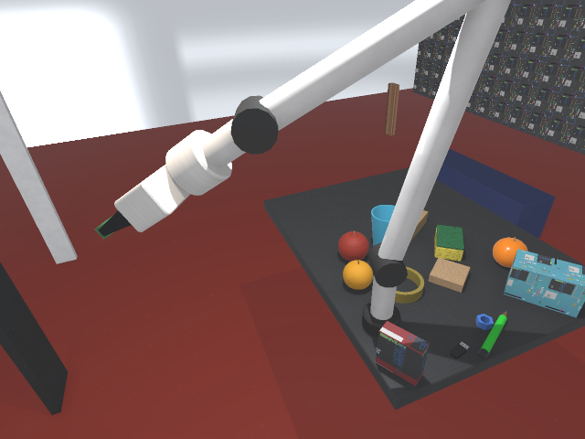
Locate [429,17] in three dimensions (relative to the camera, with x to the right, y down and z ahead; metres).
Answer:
(0.147, -0.217, 0.387)

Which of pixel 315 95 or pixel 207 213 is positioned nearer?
pixel 315 95

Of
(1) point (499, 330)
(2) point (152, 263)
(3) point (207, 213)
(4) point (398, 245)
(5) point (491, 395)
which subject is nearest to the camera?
(4) point (398, 245)

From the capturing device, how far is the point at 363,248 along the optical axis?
820 mm

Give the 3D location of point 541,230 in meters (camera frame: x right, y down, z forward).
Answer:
(1.553, 0.071, 2.242)

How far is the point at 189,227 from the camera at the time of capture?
2588mm

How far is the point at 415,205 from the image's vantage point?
1.737 feet

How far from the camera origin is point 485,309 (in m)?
0.71

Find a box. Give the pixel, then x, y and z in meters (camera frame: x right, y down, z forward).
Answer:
(547,283), at (0.482, 0.120, 0.681)

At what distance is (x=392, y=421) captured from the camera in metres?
1.36

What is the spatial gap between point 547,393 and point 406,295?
1168 mm

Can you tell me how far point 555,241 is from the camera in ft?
7.31

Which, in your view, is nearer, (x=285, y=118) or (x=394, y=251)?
(x=285, y=118)

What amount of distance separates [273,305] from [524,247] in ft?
4.36

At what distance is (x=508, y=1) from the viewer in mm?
399

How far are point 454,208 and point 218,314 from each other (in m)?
1.29

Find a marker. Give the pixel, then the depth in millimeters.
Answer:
(493, 336), 639 millimeters

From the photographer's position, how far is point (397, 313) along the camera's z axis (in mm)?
668

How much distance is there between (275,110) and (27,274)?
2473 millimetres
